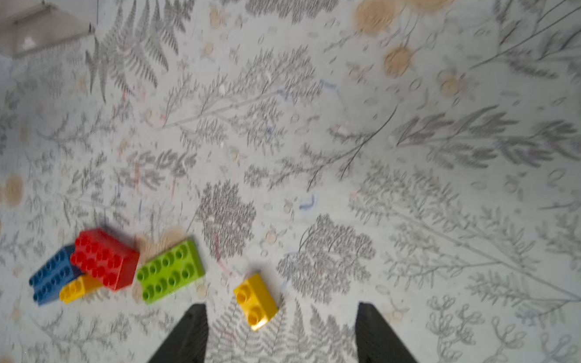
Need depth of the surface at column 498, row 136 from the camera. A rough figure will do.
0.19 meters
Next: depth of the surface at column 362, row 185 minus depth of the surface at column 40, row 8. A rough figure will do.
-0.05 meters
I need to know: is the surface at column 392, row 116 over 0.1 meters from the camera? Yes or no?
yes
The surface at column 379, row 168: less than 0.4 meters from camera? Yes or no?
yes
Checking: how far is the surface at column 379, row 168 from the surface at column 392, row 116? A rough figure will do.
0.04 meters
